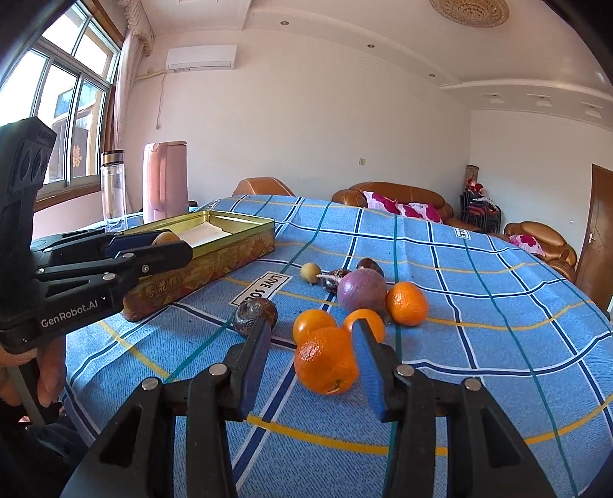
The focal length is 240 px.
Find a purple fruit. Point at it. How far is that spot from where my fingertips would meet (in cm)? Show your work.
Where the fingertips would meet: pixel (311, 328), depth ≈ 12.9 cm
Purple fruit: pixel (362, 291), depth ≈ 21.3 cm
Ahead = object depth − fingertip depth = 21.3 − 12.9 = 8.4 cm
Right of the fingertips ≈ 4.8 cm
Down from the fingertips ≈ -1.1 cm
Straight-line distance = √(ahead² + right² + down²) = √(8.4² + 4.8² + (-1.1)²) = 9.7 cm
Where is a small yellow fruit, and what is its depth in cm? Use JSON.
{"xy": [310, 272], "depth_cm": 29.2}
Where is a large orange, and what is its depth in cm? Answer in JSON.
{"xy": [326, 366], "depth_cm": 11.7}
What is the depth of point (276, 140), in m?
2.408
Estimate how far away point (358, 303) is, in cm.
21.4
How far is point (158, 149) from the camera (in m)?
0.404
